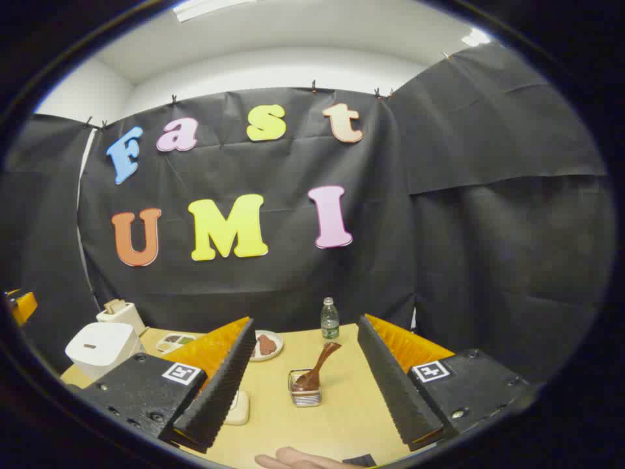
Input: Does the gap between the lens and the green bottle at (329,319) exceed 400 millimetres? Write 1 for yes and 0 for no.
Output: 1
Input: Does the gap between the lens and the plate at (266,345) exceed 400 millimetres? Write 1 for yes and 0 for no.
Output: 1
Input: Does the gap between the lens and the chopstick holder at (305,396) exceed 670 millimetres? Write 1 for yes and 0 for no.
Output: 0
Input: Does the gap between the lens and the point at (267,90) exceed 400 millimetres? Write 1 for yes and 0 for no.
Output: 1
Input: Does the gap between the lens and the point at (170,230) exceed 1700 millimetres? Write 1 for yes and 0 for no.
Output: 0
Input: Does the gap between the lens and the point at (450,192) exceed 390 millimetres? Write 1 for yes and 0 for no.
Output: 1
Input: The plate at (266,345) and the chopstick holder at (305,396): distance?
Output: 370 millimetres
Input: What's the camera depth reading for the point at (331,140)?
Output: 946 millimetres
